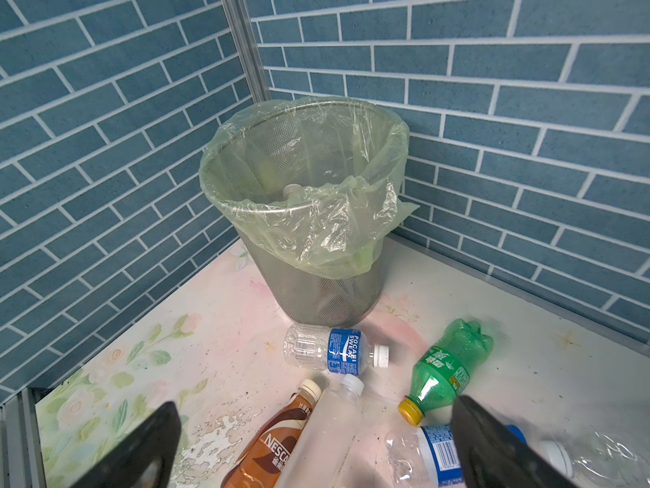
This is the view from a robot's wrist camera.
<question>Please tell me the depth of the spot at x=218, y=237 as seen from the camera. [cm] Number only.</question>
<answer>74.1</answer>
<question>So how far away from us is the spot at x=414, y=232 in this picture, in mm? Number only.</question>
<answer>617</answer>
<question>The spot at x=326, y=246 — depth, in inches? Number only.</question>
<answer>10.9</answer>
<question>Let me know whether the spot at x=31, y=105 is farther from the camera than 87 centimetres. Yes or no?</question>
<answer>no</answer>
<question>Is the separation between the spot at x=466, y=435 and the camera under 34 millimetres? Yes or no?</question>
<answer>no</answer>
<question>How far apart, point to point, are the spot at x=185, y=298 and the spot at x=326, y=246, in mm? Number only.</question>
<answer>474</answer>
